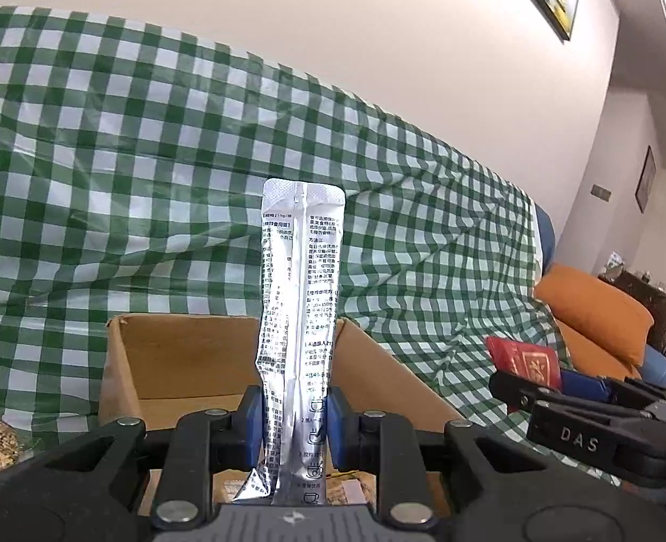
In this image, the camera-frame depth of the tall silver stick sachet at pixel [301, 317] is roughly 15.4 cm.
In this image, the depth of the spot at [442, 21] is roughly 90.7 cm.
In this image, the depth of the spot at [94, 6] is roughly 46.9 cm.
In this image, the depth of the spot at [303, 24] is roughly 70.4 cm.
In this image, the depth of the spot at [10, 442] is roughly 23.2 cm.
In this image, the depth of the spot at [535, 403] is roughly 17.1 cm.
